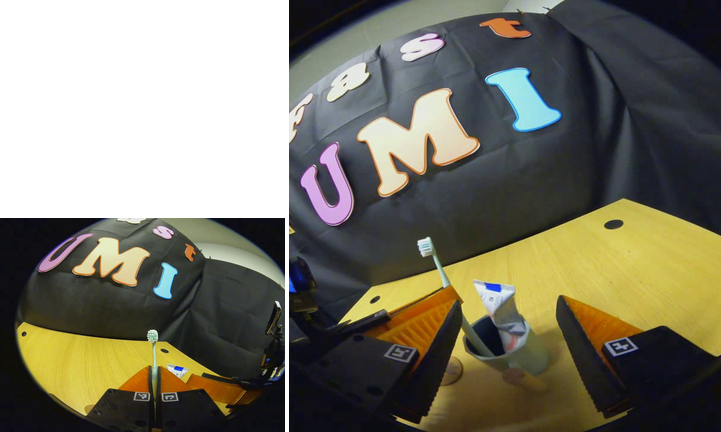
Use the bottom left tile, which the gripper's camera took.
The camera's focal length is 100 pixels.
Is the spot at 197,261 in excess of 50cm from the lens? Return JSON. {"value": true}
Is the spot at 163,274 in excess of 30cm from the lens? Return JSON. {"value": true}
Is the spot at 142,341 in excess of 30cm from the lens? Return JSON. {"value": true}
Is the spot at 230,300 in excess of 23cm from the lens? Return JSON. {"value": true}
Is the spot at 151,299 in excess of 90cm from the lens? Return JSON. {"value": false}
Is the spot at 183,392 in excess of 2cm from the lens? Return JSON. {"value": true}
